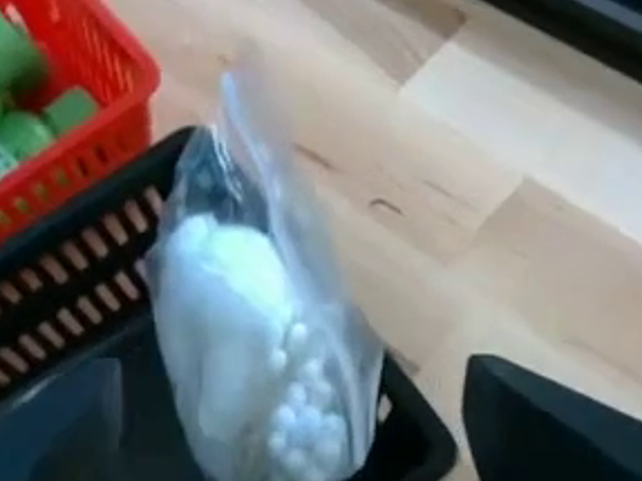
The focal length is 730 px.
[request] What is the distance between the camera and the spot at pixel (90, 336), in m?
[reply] 0.228 m
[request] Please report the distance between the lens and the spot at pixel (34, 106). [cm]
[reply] 25.1 cm
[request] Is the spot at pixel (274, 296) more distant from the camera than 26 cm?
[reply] No
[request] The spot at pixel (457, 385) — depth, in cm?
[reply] 21.9 cm
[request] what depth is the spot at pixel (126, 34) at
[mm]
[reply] 212 mm
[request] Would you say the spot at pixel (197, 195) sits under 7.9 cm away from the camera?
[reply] No
